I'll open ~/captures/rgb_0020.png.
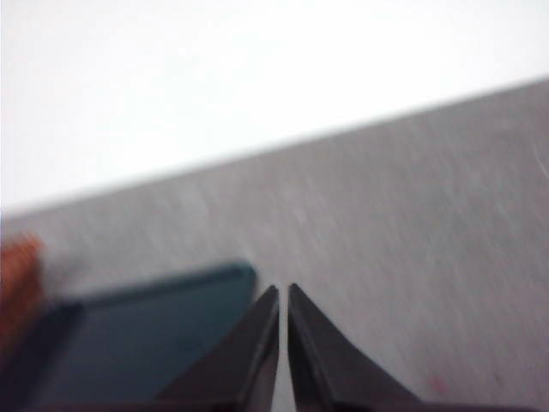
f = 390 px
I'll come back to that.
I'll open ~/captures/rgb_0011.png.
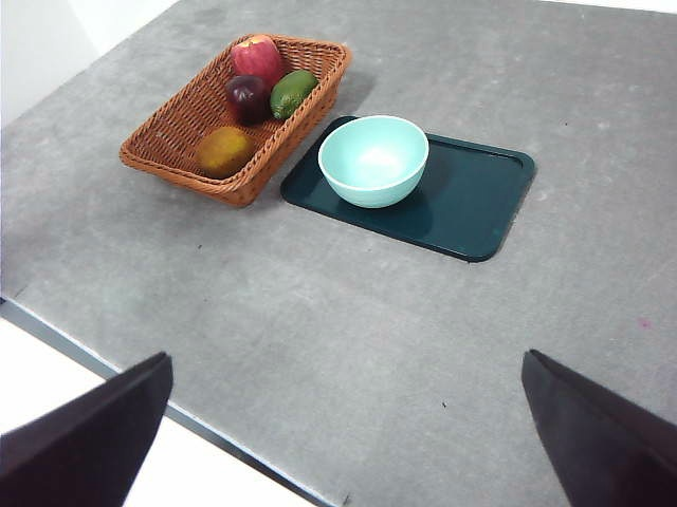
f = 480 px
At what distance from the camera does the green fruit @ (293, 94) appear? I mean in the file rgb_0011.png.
Roughly 61.5 cm from the viewpoint.
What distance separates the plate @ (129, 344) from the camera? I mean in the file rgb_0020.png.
Its depth is about 36.2 cm.
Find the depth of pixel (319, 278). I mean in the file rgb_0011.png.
Looks like 49.7 cm.
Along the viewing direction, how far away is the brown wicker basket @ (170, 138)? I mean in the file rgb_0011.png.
About 63.2 cm.
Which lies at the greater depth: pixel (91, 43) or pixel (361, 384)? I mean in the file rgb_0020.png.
Pixel (91, 43) sits farther back.
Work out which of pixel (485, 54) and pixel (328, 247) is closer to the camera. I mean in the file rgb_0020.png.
The closer one is pixel (328, 247).
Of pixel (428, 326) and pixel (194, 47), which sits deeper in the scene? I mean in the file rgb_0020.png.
Pixel (194, 47) is the more distant one.
